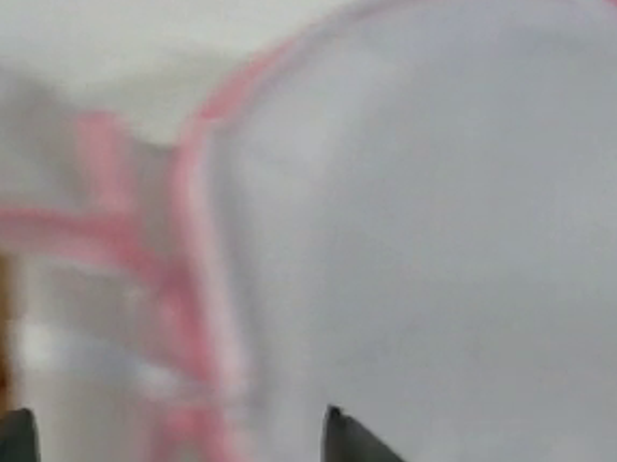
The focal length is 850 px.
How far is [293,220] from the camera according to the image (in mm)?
273

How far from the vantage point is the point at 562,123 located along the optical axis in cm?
24.7

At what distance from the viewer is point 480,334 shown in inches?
9.68

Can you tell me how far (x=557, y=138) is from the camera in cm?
24.7

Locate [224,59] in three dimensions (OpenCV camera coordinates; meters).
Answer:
(-0.029, -0.057, 0.292)

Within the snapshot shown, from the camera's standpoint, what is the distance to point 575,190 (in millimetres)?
243

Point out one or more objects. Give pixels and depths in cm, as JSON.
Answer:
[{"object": "lid", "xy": [512, 248], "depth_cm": 24.6}]

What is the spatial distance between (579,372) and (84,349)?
0.436 ft

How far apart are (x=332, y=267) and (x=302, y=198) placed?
0.025 m

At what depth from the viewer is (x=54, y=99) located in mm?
315

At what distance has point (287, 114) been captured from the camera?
0.917 ft

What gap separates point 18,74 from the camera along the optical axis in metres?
0.329

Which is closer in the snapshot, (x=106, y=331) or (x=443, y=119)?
(x=106, y=331)

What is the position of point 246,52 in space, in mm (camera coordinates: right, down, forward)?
(-22, -59, 289)

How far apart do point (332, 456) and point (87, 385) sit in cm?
10.1

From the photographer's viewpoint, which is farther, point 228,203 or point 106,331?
point 228,203

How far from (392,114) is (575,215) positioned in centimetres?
6.2

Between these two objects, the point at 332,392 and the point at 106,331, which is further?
the point at 332,392
